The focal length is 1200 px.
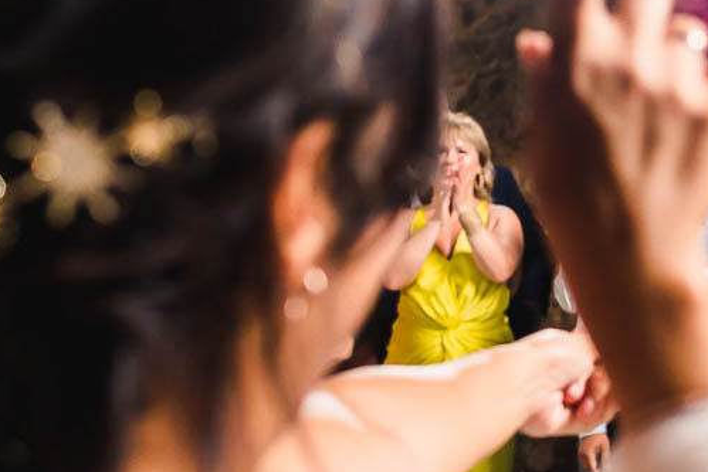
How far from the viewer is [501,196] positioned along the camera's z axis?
482cm

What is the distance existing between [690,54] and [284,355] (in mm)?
270

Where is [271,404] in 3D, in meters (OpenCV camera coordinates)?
(-0.04, 0.09, 0.66)

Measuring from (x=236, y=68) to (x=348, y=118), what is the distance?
67 mm

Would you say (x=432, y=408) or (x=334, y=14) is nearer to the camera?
(x=334, y=14)

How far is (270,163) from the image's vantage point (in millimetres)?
607

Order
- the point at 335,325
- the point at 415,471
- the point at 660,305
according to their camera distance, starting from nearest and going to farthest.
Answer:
1. the point at 660,305
2. the point at 335,325
3. the point at 415,471

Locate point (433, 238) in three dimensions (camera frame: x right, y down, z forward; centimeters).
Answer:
(29, 1, 436)

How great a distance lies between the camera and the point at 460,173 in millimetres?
4383

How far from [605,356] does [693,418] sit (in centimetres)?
5

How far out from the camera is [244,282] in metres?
0.63

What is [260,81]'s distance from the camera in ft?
1.94

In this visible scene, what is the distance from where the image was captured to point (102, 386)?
0.61 meters

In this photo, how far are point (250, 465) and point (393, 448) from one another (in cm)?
39

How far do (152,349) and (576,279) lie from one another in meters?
0.21

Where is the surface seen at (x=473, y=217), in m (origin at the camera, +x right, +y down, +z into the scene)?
(0.45, -0.07, 4.50)

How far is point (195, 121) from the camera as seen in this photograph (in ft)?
1.94

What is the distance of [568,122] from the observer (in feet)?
1.84

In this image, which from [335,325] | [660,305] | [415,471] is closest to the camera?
[660,305]

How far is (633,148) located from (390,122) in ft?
0.48

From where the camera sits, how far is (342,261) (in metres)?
0.67

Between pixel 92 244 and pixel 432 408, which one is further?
pixel 432 408
